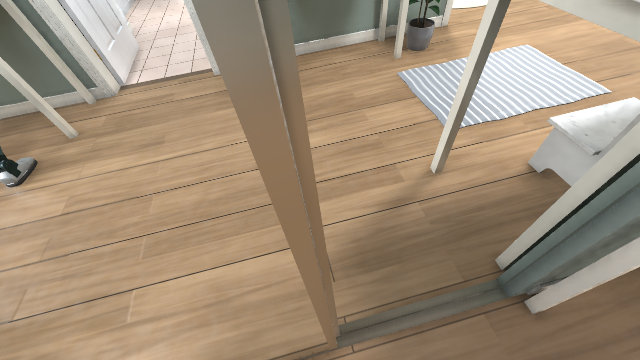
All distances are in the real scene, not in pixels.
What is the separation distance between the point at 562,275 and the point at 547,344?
21.4 centimetres

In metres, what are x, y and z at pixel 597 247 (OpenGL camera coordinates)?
(0.650, -0.158, -0.624)

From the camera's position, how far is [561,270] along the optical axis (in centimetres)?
74.1

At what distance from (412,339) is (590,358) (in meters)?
0.501

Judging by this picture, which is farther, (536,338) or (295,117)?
(536,338)

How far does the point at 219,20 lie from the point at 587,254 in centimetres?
92.6

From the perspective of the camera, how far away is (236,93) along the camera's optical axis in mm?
136

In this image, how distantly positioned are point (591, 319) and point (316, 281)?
1.028 meters

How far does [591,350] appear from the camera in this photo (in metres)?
0.789

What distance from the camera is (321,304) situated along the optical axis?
17.61 inches

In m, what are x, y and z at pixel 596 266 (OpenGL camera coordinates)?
(0.653, -0.204, -0.628)

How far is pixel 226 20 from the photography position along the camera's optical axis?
0.111 m

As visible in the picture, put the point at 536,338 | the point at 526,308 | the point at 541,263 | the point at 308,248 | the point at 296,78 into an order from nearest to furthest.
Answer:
1. the point at 296,78
2. the point at 308,248
3. the point at 541,263
4. the point at 536,338
5. the point at 526,308

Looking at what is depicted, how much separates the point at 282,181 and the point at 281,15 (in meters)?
0.103

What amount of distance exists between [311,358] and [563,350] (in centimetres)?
75.7

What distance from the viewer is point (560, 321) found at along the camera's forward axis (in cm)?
84.2

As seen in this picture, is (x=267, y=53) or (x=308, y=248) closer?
(x=267, y=53)

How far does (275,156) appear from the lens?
0.174 meters

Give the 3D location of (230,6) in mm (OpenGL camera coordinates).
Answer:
(-36, 70, -108)

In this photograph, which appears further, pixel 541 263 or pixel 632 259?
pixel 541 263

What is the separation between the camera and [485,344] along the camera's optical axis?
0.821 meters

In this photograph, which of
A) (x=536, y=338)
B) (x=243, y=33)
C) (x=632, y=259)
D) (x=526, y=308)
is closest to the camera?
(x=243, y=33)

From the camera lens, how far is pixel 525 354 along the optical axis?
2.614 feet
